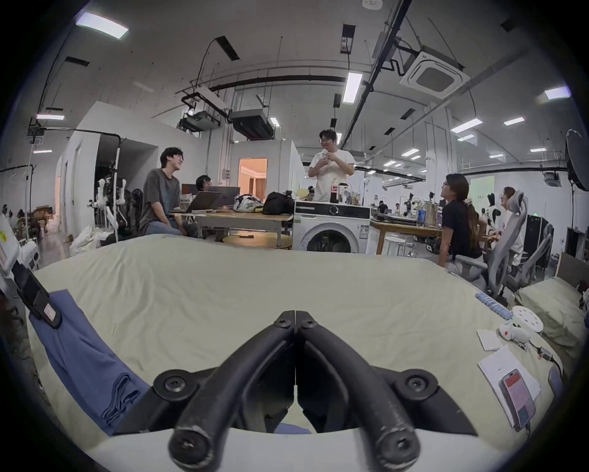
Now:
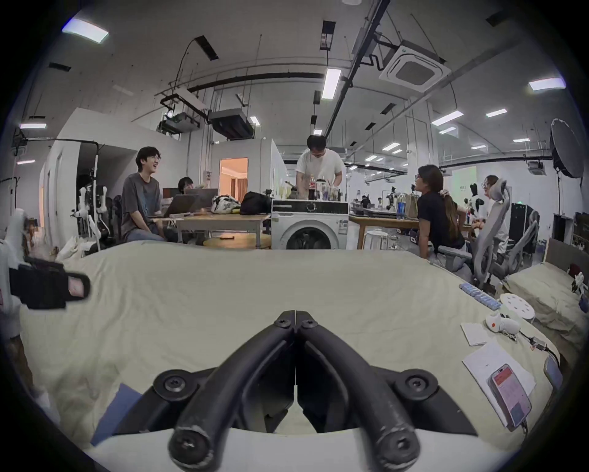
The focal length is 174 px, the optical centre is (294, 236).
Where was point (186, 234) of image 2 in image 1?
[205, 230]
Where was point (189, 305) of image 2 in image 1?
[216, 301]
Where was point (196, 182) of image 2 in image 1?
[215, 179]
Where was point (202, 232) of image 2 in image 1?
[222, 229]
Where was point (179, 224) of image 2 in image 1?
[199, 220]
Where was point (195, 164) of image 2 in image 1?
[215, 162]
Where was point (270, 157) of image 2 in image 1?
[289, 158]
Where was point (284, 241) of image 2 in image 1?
[305, 243]
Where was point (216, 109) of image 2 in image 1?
[237, 109]
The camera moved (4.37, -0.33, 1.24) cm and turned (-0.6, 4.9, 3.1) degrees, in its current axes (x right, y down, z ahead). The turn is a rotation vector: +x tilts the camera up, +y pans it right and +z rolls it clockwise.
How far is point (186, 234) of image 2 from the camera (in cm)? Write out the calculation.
Same point in image 1: (205, 230)
Lens distortion: too large to triangulate
Estimated depth ≈ 156.1 cm
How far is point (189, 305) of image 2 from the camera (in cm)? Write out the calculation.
Same point in image 1: (216, 301)
Lens distortion: too large to triangulate
Estimated depth ≈ 38.5 cm
